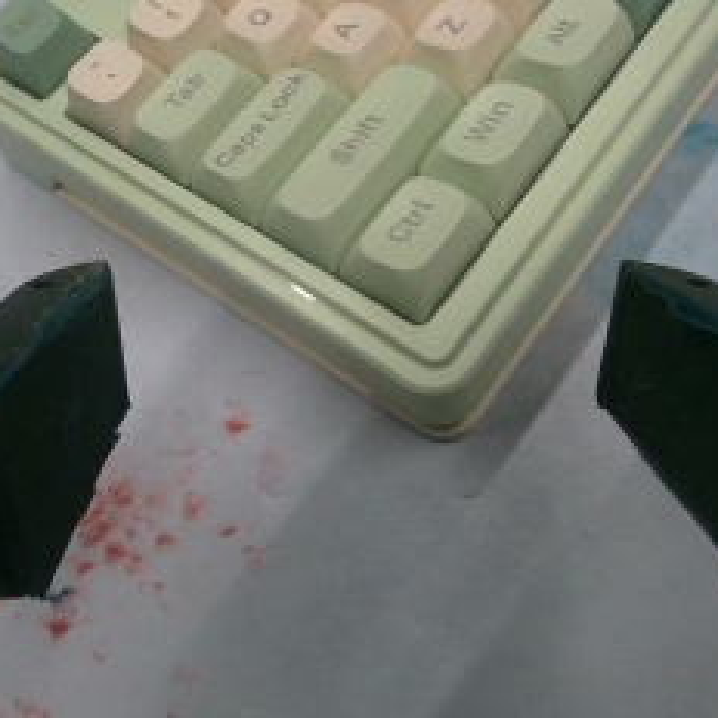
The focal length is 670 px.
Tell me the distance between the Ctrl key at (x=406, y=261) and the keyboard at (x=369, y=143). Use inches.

about 1.0in

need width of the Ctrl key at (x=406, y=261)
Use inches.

about 0.7in

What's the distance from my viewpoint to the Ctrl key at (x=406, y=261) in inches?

about 4.2in

